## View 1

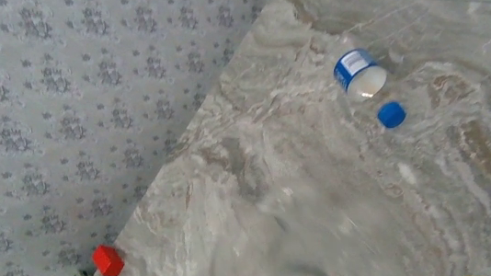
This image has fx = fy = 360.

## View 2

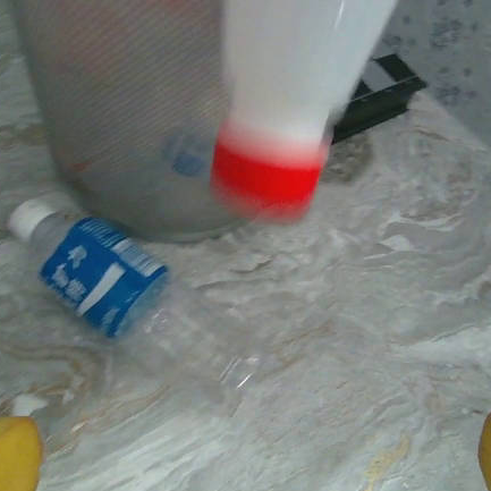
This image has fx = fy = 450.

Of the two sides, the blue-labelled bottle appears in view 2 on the left.
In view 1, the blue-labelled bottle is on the right.
